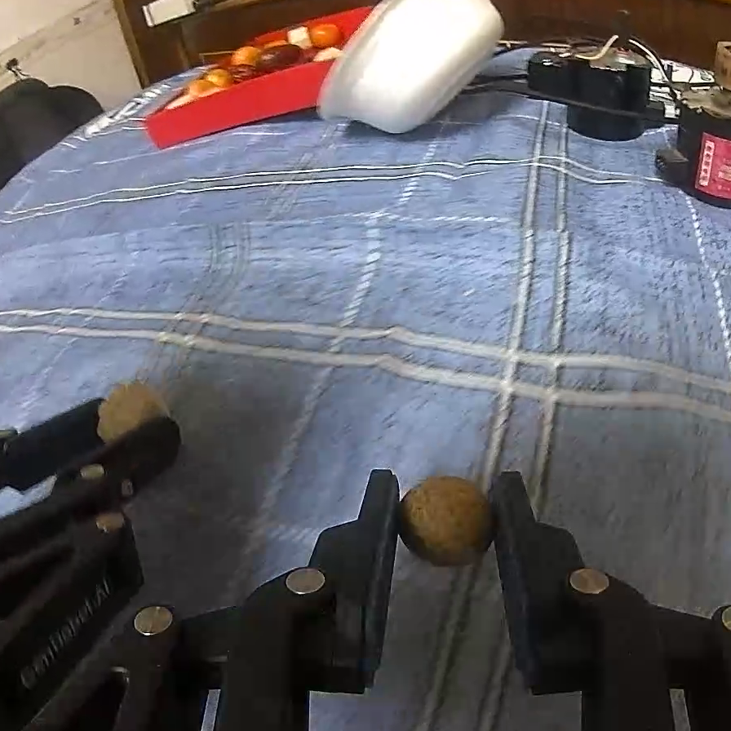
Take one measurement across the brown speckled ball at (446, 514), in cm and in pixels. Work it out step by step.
True span ≈ 2.0 cm
Edge pixels: (446, 476), (446, 565)
Apparent span = 565 - 476 = 89 px
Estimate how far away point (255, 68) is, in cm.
43.7
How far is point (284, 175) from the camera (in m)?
0.294
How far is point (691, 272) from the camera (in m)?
0.196
